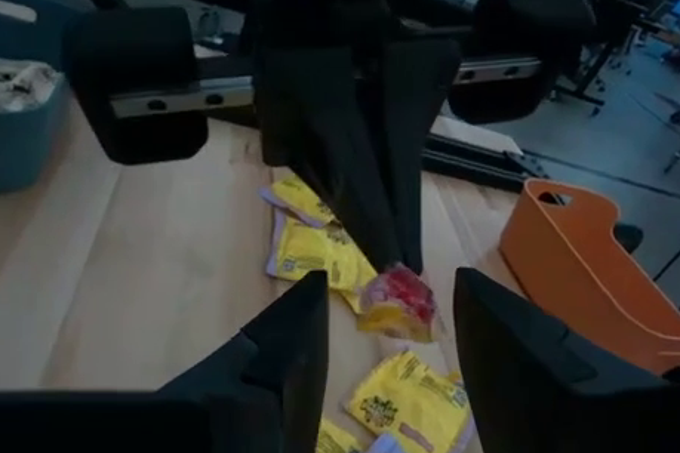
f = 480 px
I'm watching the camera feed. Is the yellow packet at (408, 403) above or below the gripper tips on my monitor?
Below
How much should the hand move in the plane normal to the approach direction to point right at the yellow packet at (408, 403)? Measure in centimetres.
Right by 3.8 cm; down by 18.3 cm
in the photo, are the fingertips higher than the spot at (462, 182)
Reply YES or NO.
NO
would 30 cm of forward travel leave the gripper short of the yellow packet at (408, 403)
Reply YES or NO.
NO
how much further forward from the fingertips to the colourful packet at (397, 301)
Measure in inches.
Around 0.4 in
